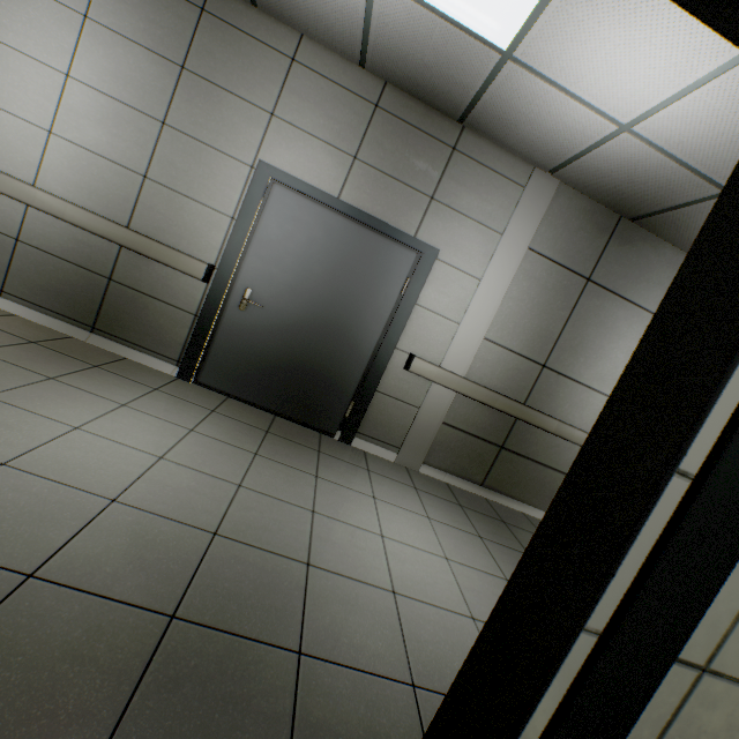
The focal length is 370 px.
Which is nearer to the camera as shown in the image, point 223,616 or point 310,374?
point 223,616

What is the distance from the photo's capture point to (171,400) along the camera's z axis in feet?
10.2

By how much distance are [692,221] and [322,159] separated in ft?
11.2

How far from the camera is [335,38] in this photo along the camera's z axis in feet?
10.1

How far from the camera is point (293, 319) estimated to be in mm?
3637

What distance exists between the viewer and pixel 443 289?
3.74m

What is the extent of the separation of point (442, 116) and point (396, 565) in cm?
380

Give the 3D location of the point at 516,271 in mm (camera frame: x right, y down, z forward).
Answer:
(1510, -1001, 3791)

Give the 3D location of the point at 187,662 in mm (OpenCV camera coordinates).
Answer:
(-611, 983, 1241)

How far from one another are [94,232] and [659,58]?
4.32 meters

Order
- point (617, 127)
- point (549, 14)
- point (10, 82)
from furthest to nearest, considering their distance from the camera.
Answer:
point (10, 82) → point (617, 127) → point (549, 14)

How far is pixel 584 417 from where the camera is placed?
4156mm

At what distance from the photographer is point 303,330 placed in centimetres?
366

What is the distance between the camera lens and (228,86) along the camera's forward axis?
3248mm

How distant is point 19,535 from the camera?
55.5 inches

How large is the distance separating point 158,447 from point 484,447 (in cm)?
317

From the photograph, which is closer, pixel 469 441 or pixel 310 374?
pixel 310 374

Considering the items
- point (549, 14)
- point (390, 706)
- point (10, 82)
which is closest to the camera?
point (390, 706)

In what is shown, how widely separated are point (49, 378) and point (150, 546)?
5.78 ft

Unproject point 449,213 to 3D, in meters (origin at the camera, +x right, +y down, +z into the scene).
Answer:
(0.79, -1.53, 3.62)

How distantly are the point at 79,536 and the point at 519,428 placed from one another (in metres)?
3.85

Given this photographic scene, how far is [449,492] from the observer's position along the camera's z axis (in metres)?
3.86
